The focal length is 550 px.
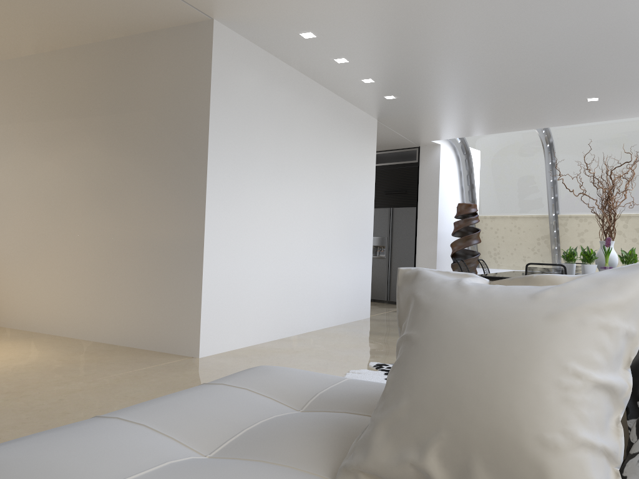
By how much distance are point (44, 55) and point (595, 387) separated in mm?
6241

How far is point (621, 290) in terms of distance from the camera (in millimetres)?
1014

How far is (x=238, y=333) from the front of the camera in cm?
518

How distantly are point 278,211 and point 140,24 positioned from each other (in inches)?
85.1

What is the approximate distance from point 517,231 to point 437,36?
234 inches

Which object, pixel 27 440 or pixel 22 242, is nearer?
pixel 27 440

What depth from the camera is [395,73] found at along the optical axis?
5991 mm

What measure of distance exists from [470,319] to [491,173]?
964 centimetres

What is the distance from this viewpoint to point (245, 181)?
5218 mm

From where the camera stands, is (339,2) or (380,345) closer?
(339,2)

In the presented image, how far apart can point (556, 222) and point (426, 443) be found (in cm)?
948

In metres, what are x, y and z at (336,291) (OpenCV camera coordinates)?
(0.21, 0.66, 7.03)

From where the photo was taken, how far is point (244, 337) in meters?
5.27

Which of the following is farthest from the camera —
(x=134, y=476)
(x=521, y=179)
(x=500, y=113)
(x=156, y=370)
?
(x=521, y=179)

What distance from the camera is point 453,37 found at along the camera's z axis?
4951 millimetres

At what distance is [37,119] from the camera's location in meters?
5.78

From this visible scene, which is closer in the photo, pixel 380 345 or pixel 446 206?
pixel 380 345

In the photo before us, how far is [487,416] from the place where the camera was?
950mm

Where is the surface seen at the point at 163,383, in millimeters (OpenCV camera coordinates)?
(-1067, 986, 3793)

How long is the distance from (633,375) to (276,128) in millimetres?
4942

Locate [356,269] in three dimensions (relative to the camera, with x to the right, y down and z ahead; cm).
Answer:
(51, 42, 760)

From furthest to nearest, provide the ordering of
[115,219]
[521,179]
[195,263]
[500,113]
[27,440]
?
[521,179] > [500,113] > [115,219] > [195,263] > [27,440]

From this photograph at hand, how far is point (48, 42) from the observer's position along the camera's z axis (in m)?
5.46
